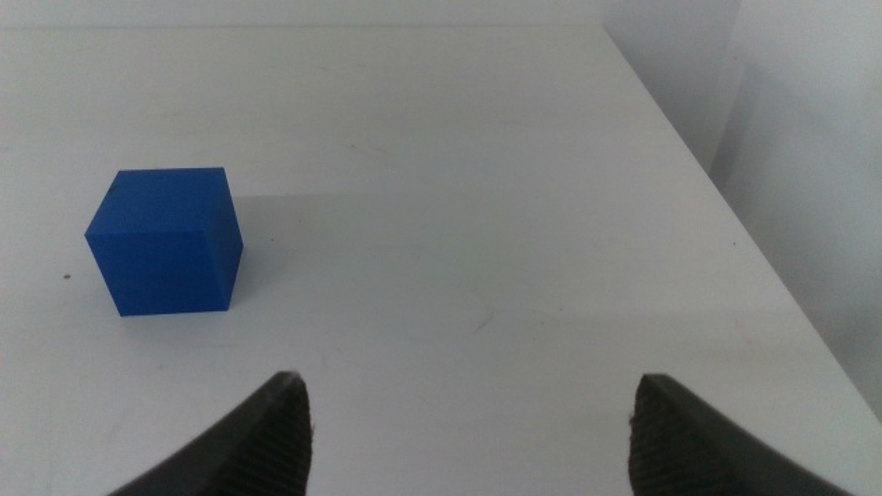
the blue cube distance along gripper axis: 15.8 centimeters.
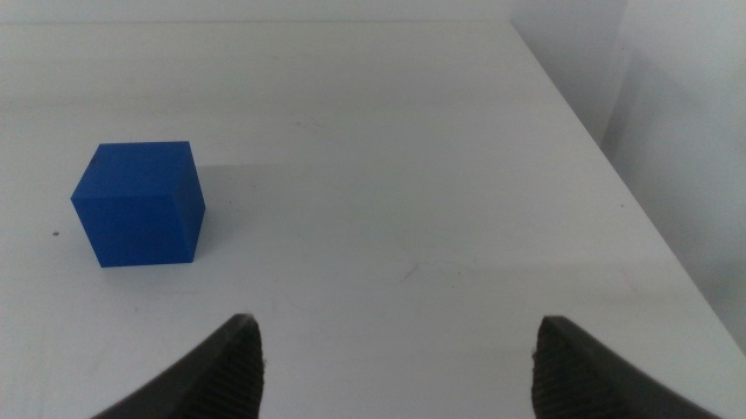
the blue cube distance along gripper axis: 15.7 centimeters.
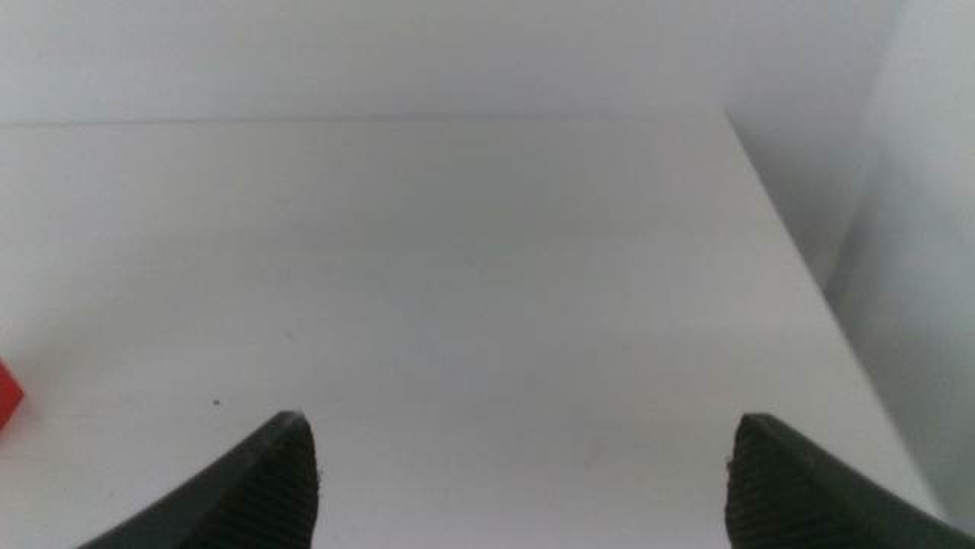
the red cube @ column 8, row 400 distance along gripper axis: 23.3 centimeters.
